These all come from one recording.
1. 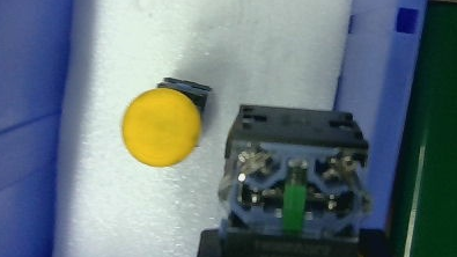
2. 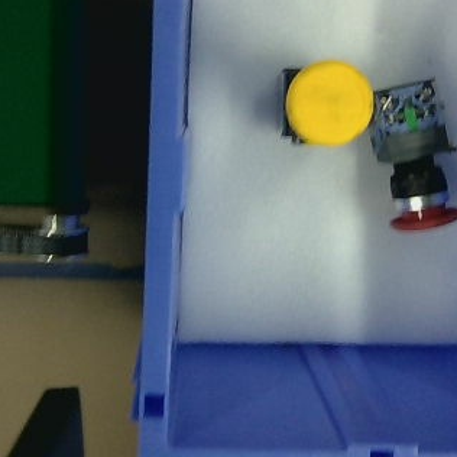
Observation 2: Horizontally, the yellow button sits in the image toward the right.
